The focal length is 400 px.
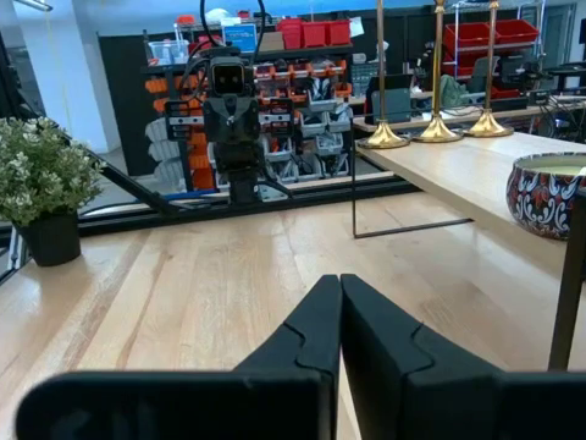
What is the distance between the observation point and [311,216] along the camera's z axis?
72.6 centimetres

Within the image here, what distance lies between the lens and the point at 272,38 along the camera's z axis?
2344mm

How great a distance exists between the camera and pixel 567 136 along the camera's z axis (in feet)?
9.250

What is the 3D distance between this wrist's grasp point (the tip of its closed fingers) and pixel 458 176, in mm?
275

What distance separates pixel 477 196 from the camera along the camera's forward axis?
28.9cm

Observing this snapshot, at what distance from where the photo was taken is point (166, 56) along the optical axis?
289.6 centimetres

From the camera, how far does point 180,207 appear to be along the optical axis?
2.486 ft

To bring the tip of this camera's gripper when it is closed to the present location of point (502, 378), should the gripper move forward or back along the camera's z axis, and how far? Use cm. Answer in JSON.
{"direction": "back", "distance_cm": 7.4}

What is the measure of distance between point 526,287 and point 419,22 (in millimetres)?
5417

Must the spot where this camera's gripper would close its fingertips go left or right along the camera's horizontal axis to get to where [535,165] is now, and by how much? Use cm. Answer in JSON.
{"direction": "right", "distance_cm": 12.4}

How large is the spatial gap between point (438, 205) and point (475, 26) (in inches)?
202.36

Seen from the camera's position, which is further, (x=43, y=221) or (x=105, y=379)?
(x=43, y=221)

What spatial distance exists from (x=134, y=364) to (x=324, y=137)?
2230 mm

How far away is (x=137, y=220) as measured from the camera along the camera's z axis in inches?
29.62

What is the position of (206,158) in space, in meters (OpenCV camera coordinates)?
(-0.625, -0.447, 2.893)

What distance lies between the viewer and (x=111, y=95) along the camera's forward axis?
4667 millimetres

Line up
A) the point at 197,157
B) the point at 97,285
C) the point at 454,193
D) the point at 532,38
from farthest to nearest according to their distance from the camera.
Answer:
the point at 532,38
the point at 197,157
the point at 97,285
the point at 454,193

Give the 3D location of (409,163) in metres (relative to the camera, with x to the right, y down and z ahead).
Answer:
(0.119, -0.058, 0.403)

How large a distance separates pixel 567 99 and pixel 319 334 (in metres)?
3.244

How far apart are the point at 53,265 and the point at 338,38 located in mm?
2200

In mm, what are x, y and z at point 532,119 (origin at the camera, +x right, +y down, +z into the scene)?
(1615, -678, 2636)

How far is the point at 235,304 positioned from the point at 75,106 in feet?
17.322

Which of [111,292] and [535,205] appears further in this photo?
[111,292]

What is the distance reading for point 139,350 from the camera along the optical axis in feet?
1.307

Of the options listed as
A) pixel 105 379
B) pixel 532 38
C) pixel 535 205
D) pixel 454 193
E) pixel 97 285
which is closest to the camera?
pixel 105 379

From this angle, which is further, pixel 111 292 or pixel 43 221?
pixel 43 221

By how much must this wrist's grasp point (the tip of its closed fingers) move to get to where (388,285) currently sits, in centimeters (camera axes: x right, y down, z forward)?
(10.3, 5.9, 36.3)
